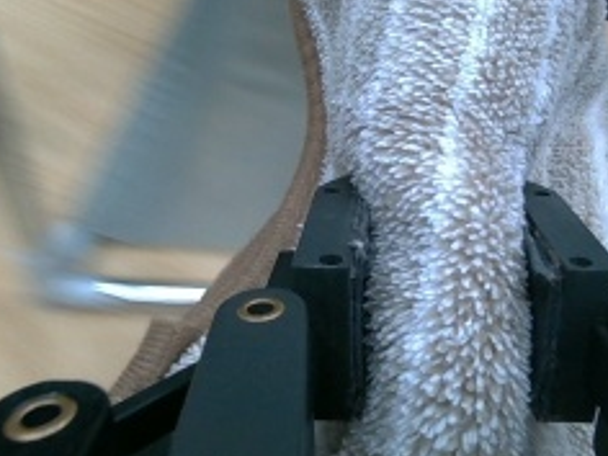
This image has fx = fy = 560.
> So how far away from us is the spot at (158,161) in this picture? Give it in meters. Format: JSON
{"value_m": 0.272}
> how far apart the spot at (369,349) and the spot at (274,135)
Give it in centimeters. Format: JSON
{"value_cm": 22.1}
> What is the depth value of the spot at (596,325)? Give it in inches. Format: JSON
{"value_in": 2.9}
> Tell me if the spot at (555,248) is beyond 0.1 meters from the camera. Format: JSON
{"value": false}
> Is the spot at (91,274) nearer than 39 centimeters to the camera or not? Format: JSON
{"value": true}
